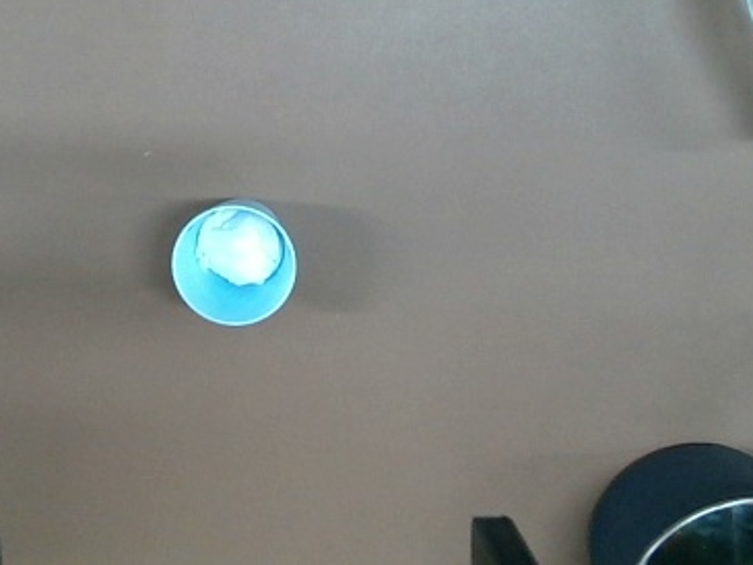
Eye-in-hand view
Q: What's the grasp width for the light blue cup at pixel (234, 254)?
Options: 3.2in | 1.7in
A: 3.2in
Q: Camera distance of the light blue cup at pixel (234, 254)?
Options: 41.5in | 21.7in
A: 21.7in
